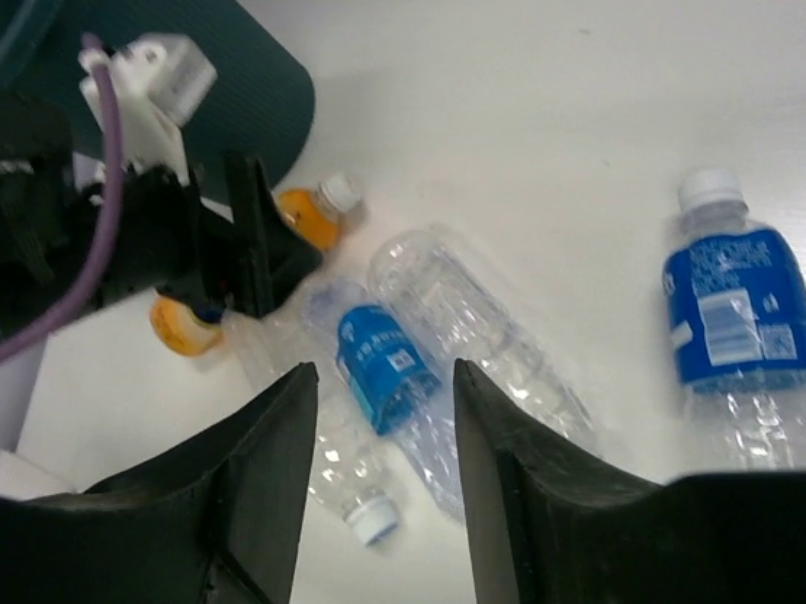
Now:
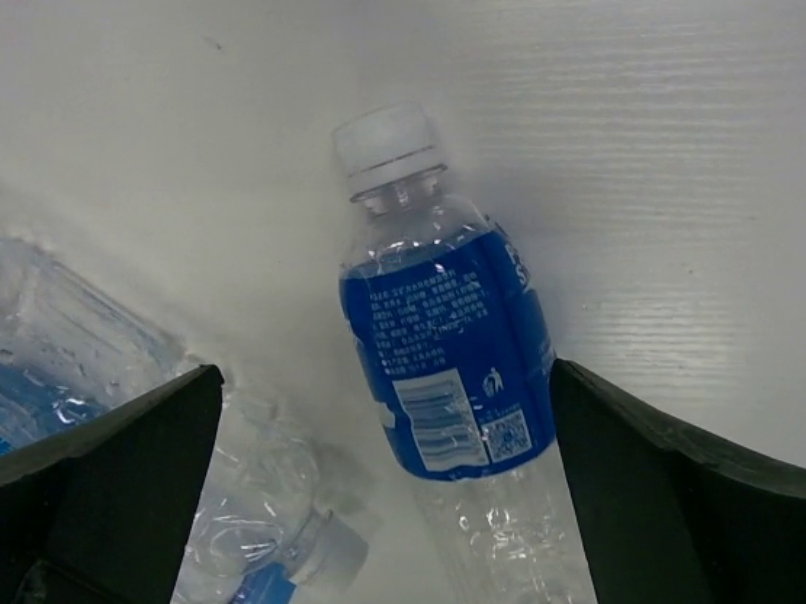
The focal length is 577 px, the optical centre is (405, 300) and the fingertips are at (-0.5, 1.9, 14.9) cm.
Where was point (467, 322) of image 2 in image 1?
[757, 267]
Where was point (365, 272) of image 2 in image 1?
[688, 245]
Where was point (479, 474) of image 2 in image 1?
[754, 367]
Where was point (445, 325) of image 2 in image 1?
[742, 265]
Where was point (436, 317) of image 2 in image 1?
[737, 259]
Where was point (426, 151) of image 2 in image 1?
[736, 193]
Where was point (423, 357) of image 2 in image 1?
[724, 282]
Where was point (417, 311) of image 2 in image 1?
[725, 255]
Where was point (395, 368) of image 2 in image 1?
[702, 289]
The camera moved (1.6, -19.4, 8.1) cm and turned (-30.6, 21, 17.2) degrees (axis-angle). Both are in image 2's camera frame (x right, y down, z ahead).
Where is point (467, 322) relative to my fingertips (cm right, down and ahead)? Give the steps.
Match in image 1: (757, 267)
Lens distortion: small
Corrected for the turn = (757, 267) rotated by (30.6, -21, -17.2) degrees = (480, -142)
Shift in y = -142 - 322 = -464 px
Pixels from centre = -142 - 300 = -442 px
Depth = (focal length * move down - pixels from centre * move ahead) / shift = (577 * (-19.4) - (-442) * 8.1) / (-464) = (-11193.8 - (-3580.2)) / (-464) = -7613.6 / (-464) = 16.4 cm
Right of the camera = (x - centre x) * depth / focal length = (467 - 405) * 16.4 / 577 = 1.8 cm
Down from the camera = (y - centre y) * depth / focal length = (322 - 300) * 16.4 / 577 = 0.6 cm
Offset = (right, down, depth) - fingertips = (1.8, 0.6, 16.4) - (-0.5, 1.9, 14.9) = (2.3, -1.3, 1.5) cm
Between the fingers? no
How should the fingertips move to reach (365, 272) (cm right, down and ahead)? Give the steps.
Match in image 1: (688, 245)
Lens distortion: small
Corrected for the turn = (688, 245) rotated by (30.6, -21, -17.2) degrees = (410, -159)
Shift in y = -159 - 272 = -431 px
Pixels from centre = -159 - 300 = -459 px
Depth = (focal length * move down - pixels from centre * move ahead) / shift = (577 * (-19.4) - (-459) * 8.1) / (-431) = (-11193.8 - (-3717.9)) / (-431) = -7475.9 / (-431) = 17.3 cm
Right of the camera = (x - centre x) * depth / focal length = (365 - 405) * 17.3 / 577 = -1.2 cm
Down from the camera = (y - centre y) * depth / focal length = (272 - 300) * 17.3 / 577 = -0.8 cm
Offset = (right, down, depth) - fingertips = (-1.2, -0.8, 17.3) - (-0.5, 1.9, 14.9) = (-0.7, -2.7, 2.4) cm
Between the fingers? no
